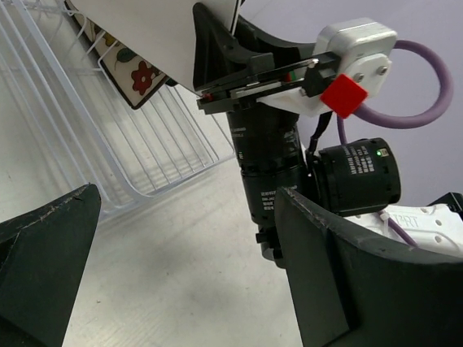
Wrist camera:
Prompt: What's the approach-axis offset to the white plate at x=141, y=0 from the fingertips?
Response: Roughly 251 millimetres

Prompt: Does the white plate lie left or right of the jaws?
Response: Left

